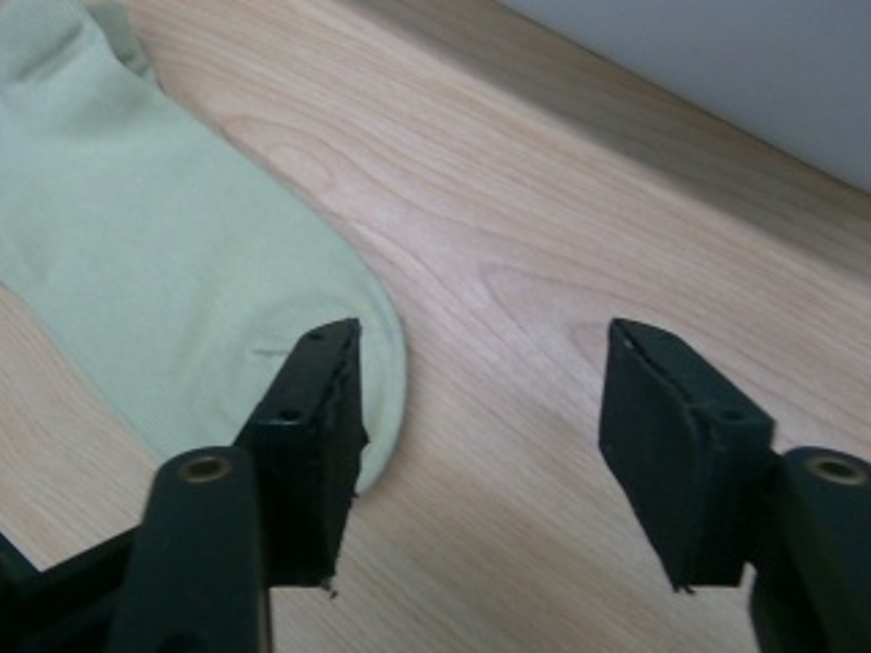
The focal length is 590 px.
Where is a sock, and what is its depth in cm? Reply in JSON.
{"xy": [53, 172], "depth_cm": 19.0}
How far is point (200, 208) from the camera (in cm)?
18.0
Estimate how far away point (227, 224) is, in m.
0.177
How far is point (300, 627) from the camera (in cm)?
14.5
